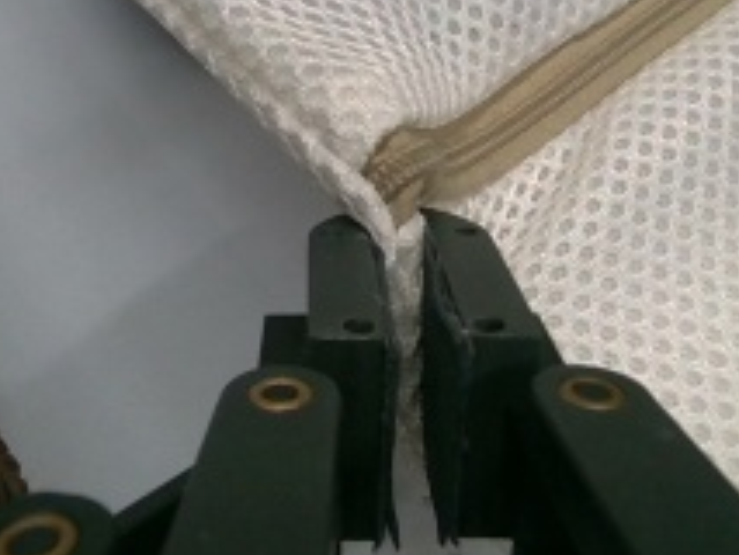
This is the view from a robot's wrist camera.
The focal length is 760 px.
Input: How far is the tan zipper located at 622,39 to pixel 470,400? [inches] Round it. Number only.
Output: 3
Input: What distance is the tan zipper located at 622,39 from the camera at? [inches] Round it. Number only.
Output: 5
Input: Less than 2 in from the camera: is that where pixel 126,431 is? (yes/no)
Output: no
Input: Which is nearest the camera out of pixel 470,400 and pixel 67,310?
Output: pixel 470,400
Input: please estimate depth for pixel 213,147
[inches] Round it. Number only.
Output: 6
